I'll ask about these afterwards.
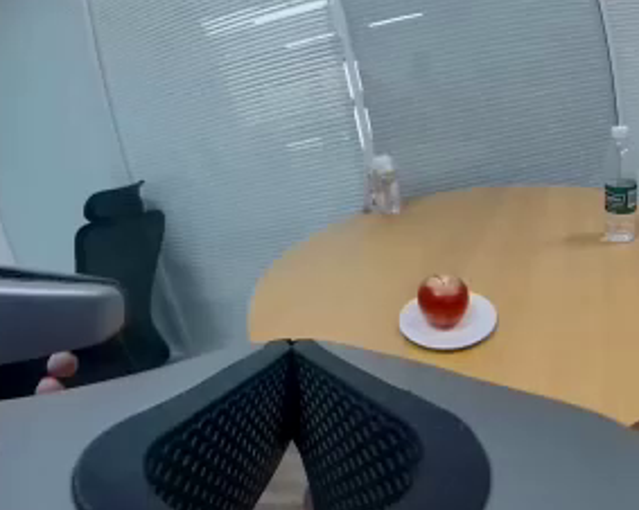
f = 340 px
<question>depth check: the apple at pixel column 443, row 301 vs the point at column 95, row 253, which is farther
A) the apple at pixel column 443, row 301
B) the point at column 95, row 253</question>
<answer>B</answer>
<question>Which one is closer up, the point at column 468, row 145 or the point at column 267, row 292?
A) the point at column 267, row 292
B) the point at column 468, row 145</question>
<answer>A</answer>
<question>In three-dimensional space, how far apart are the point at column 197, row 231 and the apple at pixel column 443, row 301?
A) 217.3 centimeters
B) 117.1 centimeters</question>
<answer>B</answer>
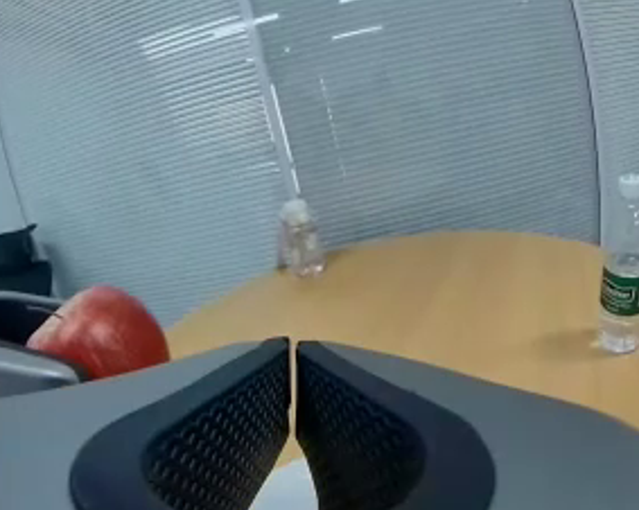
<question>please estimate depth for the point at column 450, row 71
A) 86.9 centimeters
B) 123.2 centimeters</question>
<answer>A</answer>
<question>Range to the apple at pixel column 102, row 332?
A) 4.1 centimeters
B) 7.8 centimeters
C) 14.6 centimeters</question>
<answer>C</answer>
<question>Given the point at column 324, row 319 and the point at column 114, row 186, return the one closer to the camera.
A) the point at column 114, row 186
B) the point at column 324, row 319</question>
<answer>B</answer>
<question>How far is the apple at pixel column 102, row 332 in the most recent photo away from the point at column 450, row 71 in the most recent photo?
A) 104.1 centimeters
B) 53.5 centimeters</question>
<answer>A</answer>
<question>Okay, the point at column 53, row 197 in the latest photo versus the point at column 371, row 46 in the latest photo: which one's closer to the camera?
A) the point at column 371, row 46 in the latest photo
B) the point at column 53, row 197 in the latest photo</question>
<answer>A</answer>
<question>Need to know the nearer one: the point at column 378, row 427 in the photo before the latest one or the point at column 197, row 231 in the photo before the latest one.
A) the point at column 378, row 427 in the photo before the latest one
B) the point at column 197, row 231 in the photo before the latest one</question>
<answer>A</answer>
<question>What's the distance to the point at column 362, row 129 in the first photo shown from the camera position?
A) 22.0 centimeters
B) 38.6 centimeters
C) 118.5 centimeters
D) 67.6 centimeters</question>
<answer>C</answer>
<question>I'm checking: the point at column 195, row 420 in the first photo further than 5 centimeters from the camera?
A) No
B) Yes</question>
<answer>B</answer>
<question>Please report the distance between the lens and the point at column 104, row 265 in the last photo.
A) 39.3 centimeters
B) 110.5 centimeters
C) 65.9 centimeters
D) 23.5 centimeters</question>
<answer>B</answer>
